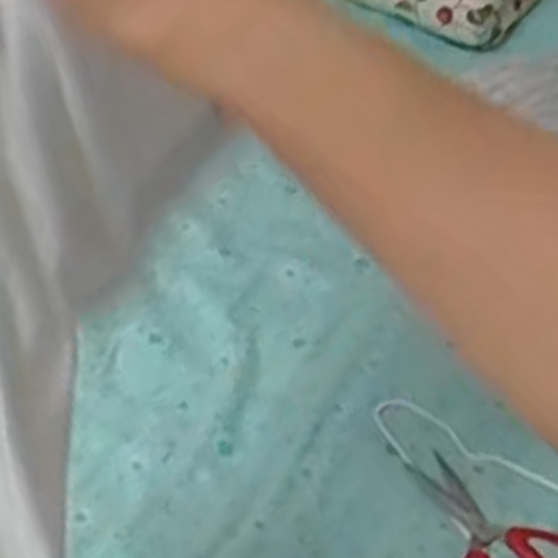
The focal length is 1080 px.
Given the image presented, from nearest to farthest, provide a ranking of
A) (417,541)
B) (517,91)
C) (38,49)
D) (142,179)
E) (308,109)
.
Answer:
(308,109) < (38,49) < (142,179) < (417,541) < (517,91)

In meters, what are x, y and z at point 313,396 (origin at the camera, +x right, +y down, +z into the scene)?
(0.026, 0.089, 0.825)

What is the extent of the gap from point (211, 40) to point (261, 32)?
1.3 cm

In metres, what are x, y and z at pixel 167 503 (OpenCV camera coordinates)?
(-0.076, 0.151, 0.743)

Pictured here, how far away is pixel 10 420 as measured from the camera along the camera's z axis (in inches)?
15.31

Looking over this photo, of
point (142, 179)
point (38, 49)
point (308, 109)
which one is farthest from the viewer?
point (142, 179)

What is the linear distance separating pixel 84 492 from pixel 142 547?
0.211 feet

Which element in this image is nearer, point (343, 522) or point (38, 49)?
point (38, 49)

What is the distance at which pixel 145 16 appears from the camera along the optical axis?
0.270 meters

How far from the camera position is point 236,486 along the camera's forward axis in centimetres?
75.7

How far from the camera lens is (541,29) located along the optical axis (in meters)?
1.336

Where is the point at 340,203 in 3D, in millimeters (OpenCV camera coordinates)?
(17, -21, 293)

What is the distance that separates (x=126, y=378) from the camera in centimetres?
83.4

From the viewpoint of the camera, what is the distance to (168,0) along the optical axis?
0.268m

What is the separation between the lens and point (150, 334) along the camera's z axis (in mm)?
868

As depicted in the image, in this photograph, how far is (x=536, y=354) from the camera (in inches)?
11.25

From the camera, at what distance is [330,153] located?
27.8 centimetres

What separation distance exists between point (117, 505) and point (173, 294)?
0.696 ft

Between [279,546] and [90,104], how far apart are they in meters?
0.434

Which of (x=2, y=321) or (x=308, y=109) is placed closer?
(x=308, y=109)

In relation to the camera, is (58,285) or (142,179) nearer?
(58,285)

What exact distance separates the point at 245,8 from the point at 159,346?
0.611 metres

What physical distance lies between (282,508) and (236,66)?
51.6 cm
